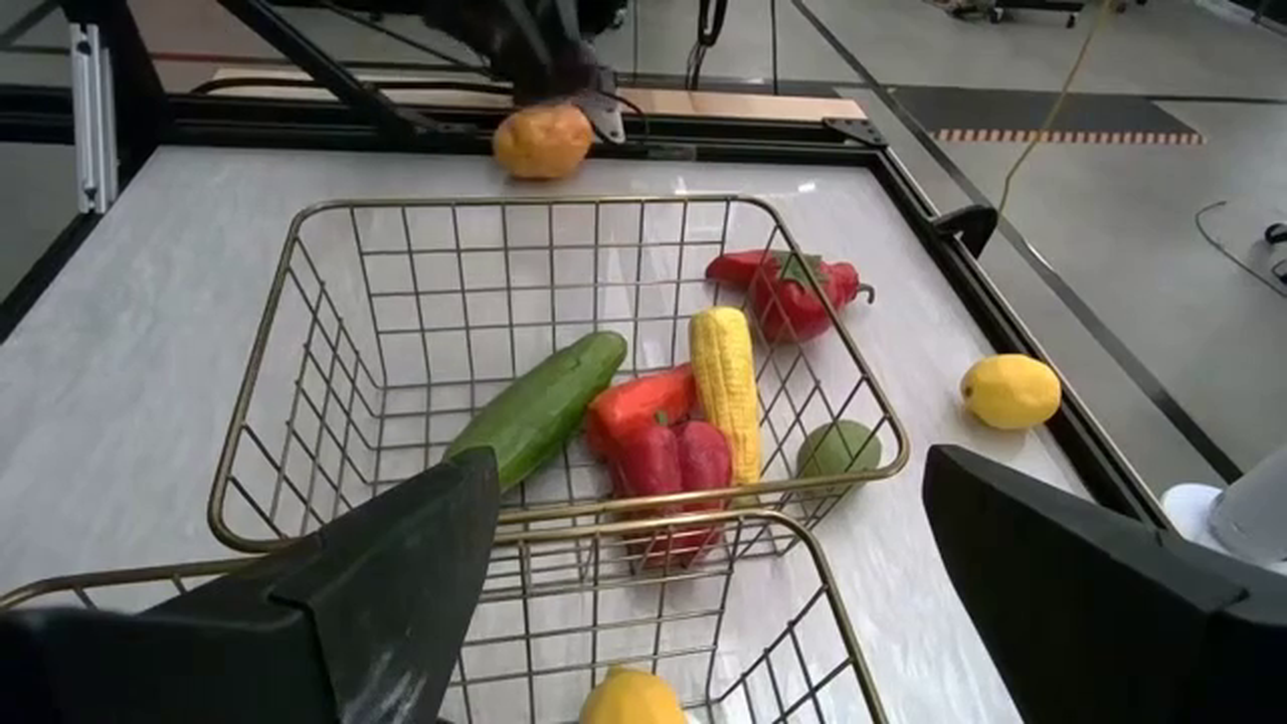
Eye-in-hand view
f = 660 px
> Using depth, how far is the cucumber located at column 525, row 423 from the blocky red pepper located at column 761, row 272?
198 millimeters
> Report the depth value at the orange round fruit.
580 millimeters
> Camera-to-blocky red pepper located at column 761, row 272 range?
457 millimeters
> What's the actual width across the orange round fruit?
87 millimeters
